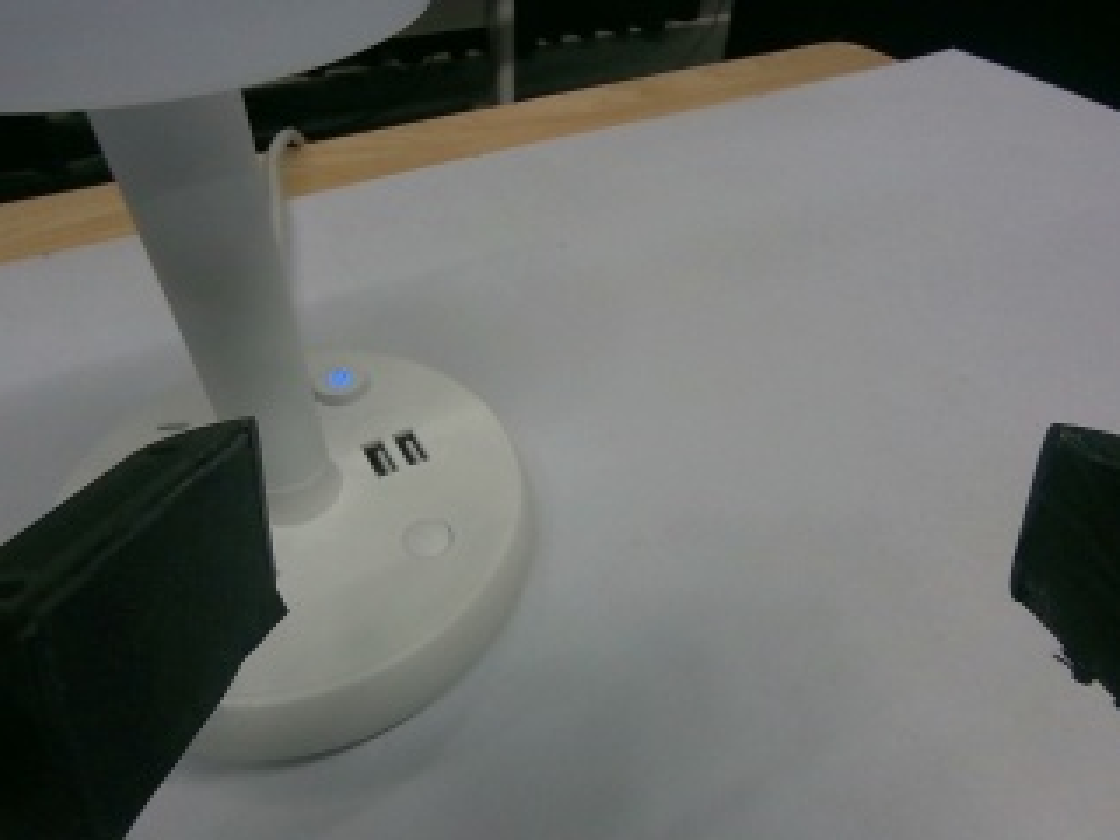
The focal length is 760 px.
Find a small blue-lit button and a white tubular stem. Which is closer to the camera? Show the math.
Small blue-lit button: pixel (341, 383), depth ≈ 21.7 cm
White tubular stem: pixel (176, 145), depth ≈ 12.0 cm
Comparison: 12.0 < 21.7
Closer to the camera: white tubular stem
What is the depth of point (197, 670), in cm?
7.5
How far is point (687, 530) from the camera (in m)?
0.226
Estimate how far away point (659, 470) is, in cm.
24.3
